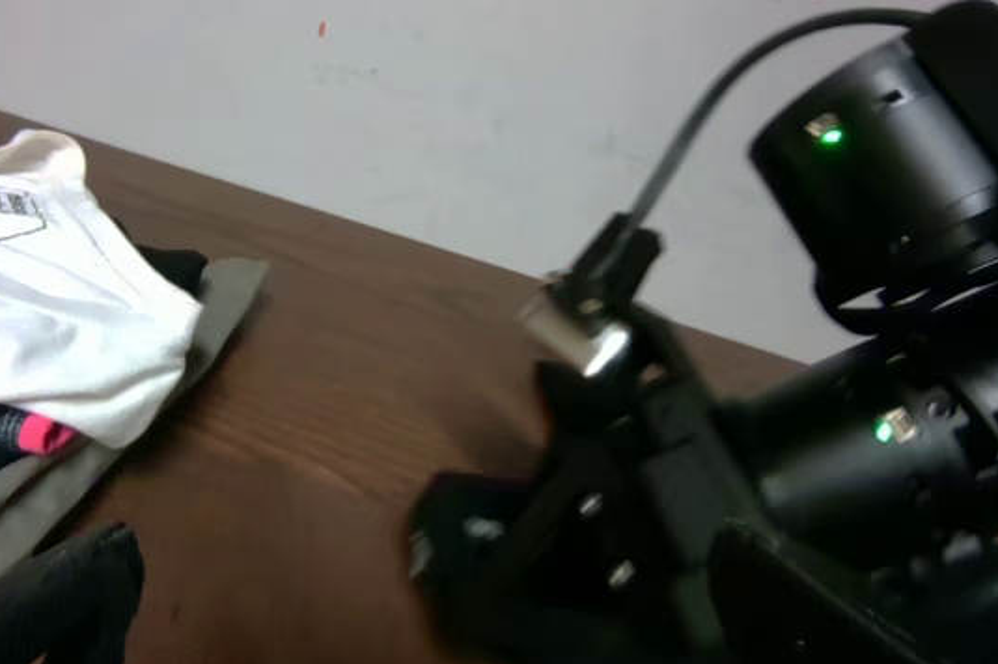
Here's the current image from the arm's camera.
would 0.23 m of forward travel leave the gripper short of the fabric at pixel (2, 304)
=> no
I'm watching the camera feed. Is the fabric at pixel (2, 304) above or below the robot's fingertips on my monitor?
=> The fabric at pixel (2, 304) appears above the robot's fingertips in the picture.
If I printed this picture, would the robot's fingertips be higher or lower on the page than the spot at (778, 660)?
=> The robot's fingertips are higher in the picture.
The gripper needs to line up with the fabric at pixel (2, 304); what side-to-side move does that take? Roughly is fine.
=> Looks like 17 cm to the left.
